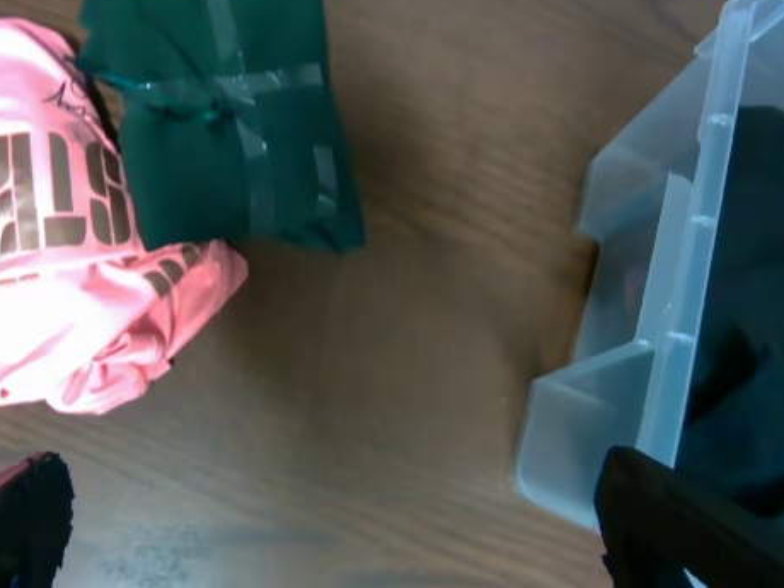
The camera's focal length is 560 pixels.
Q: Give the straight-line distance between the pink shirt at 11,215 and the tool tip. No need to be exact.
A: Estimated at 24 cm.
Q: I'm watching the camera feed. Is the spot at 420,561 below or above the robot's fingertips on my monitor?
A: In the image, the spot at 420,561 is below the robot's fingertips.
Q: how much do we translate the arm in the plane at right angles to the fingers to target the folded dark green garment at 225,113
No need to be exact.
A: Go 5 cm left and 2 cm up.
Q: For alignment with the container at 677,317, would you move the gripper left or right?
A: It's right for the container at 677,317.
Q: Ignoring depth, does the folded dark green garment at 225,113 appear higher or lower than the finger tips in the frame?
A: The folded dark green garment at 225,113 is higher in the frame.
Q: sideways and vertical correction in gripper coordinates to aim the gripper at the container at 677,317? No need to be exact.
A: Move 13 cm right and 3 cm down.
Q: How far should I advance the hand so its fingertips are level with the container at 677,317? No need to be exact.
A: Close to 11 cm.
